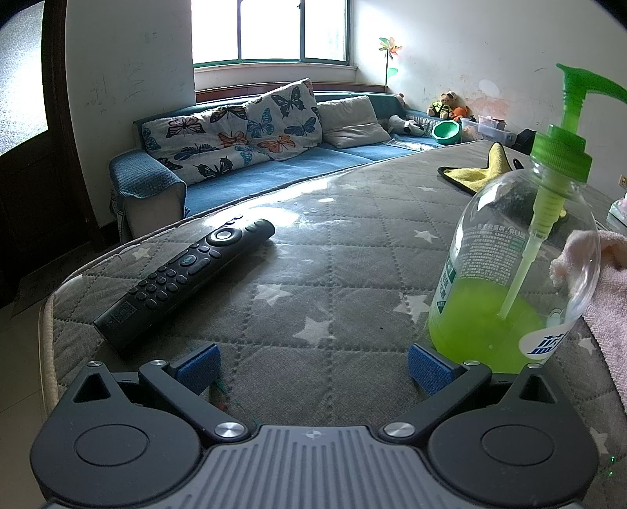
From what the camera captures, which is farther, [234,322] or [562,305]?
[234,322]

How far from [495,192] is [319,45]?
3.356m

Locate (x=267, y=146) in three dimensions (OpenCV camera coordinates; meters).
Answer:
(-0.282, -0.731, 1.492)

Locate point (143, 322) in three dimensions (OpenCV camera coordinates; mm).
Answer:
(-105, 27, 151)

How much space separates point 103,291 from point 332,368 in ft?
0.636

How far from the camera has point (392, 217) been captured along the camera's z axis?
0.286 metres

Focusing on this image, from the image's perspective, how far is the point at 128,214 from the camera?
2.493 feet

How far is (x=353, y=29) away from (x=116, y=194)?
3.154 m

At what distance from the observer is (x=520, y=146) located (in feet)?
5.701

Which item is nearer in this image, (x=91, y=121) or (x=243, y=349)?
(x=243, y=349)

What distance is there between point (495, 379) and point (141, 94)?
183.9cm

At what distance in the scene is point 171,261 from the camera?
19.3 centimetres

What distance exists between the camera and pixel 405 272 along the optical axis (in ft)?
0.705

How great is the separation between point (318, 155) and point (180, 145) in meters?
0.770

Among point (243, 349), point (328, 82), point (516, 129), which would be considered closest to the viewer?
point (243, 349)

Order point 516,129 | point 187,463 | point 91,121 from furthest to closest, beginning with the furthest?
point 516,129 → point 91,121 → point 187,463

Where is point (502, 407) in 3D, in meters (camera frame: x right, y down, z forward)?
(0.050, 0.035, 0.061)

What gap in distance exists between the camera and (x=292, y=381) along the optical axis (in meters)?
0.142

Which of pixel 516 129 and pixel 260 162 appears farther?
pixel 516 129

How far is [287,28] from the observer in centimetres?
208.1

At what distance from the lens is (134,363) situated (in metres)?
0.144

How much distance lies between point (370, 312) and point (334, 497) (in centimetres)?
14.5

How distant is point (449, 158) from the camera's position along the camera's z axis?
1.702ft
